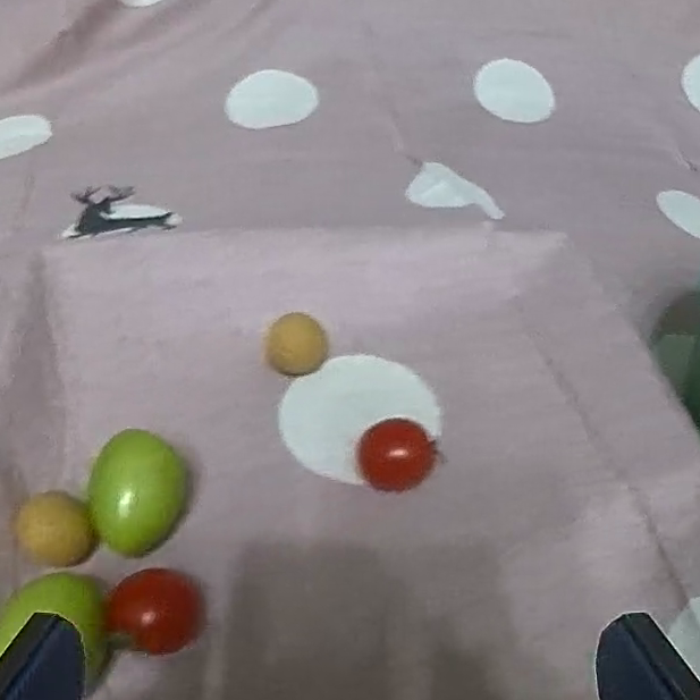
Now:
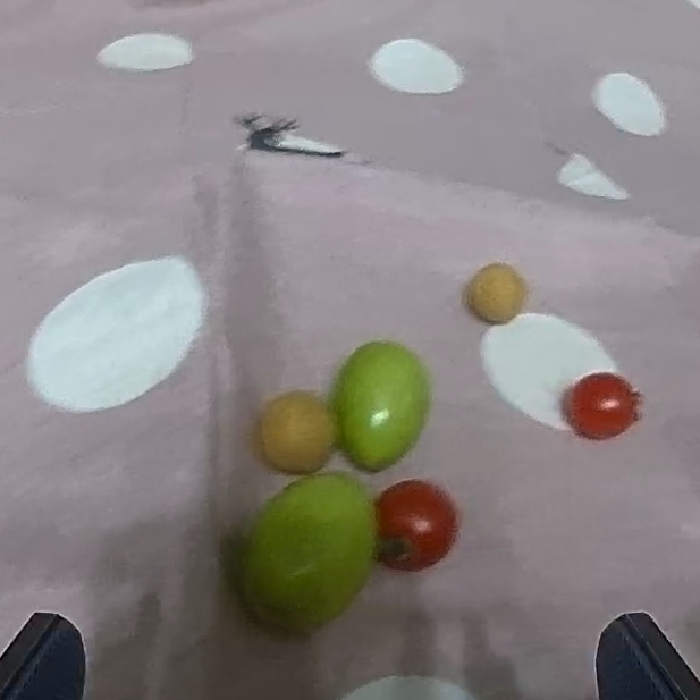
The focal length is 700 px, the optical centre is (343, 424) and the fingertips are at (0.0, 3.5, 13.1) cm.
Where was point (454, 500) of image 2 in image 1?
[203, 581]
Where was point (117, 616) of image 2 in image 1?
out of view
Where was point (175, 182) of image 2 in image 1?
out of view
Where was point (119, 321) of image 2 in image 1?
out of view
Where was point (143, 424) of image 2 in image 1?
out of view
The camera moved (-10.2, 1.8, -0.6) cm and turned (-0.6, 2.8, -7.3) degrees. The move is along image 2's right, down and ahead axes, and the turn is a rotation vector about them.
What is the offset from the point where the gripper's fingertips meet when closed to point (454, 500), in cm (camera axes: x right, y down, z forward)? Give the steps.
Match in image 1: (203, 581)
Lens distortion: small
Corrected for the turn = (203, 581) rotated by (0.6, -2.8, 7.3) degrees = (149, 554)
Disparity in x = 149 - 454 = -305 px
Pixels from centre = 149 - 343 = -194 px
Depth = (focal length * move right - pixels from centre * move ahead) / disparity = (700 * (-10.2) - (-194) * (-0.6)) / (-305) = (-7140 - 116.4) / (-305) = -7256.4 / (-305) = 23.8 cm
Right of the camera = (x - centre x) * depth / focal length = (454 - 343) * 23.8 / 700 = 3.8 cm
Down from the camera = (y - centre y) * depth / focal length = (500 - 424) * 23.8 / 700 = 2.6 cm
From the fingertips = (right, down, depth) - fingertips = (3.8, 2.6, 23.8) - (0.0, 3.5, 13.1) = (3.8, -0.9, 10.7) cm
Would closing now pinch that exact spot? no
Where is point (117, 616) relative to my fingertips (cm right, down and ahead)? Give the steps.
Match in image 1: out of view, so can't triangulate
Estimated depth: about 16.5 cm
Right of the camera: about -5.7 cm
Down from the camera: about 4.8 cm
From the fingertips = (right, down, depth) - fingertips = (-5.7, 4.8, 16.5) - (0.0, 3.5, 13.1) = (-5.7, 1.3, 3.4) cm
Would closing now pinch that exact spot? no
